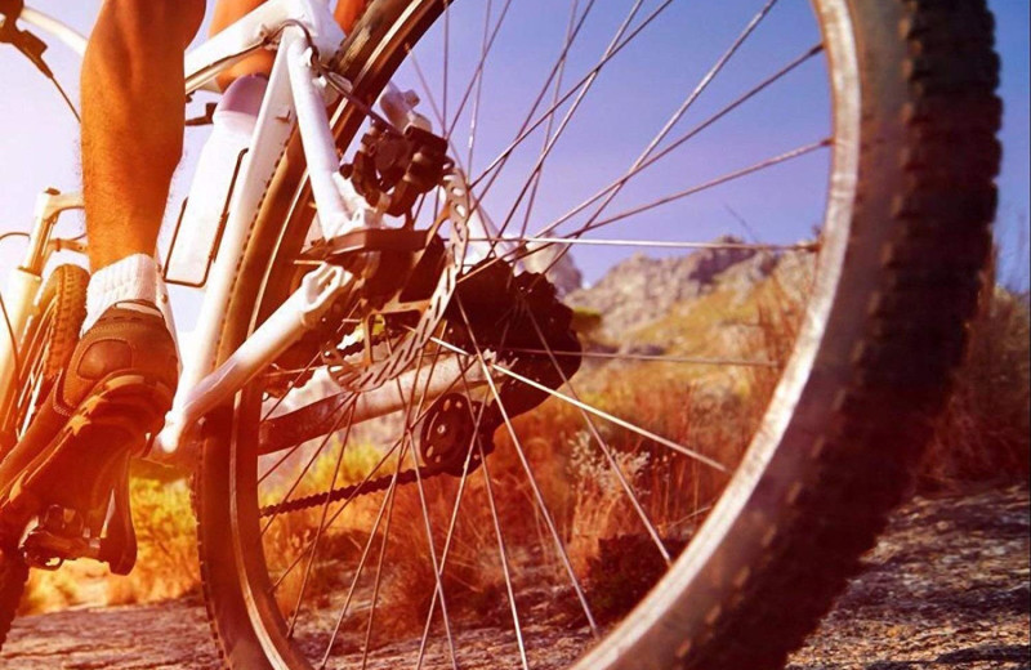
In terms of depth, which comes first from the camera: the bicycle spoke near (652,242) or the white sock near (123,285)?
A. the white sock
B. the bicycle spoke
B
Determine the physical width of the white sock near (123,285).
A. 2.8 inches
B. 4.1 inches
A
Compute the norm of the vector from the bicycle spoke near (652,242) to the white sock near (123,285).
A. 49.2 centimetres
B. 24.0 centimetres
A
